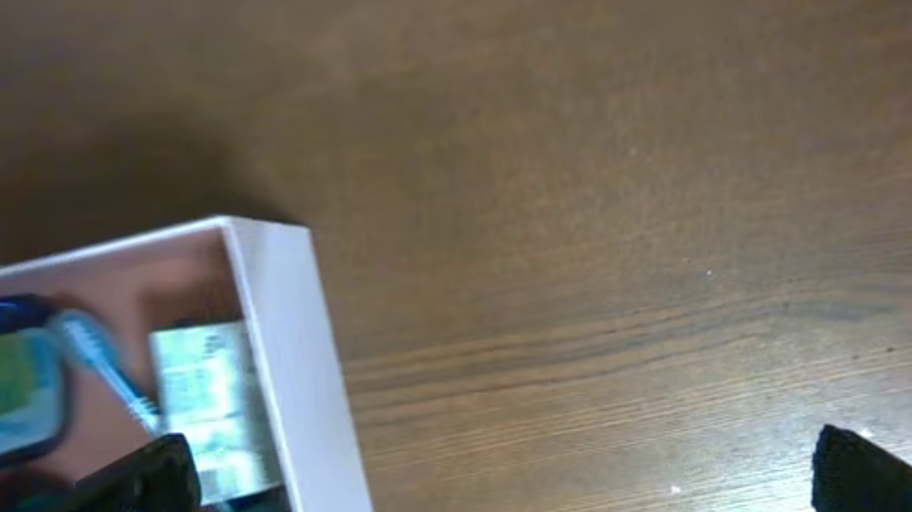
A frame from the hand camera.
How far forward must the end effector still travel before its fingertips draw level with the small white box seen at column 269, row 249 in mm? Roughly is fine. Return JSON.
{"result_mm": 165}
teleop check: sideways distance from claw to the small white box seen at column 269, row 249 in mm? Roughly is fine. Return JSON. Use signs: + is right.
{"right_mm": -94}
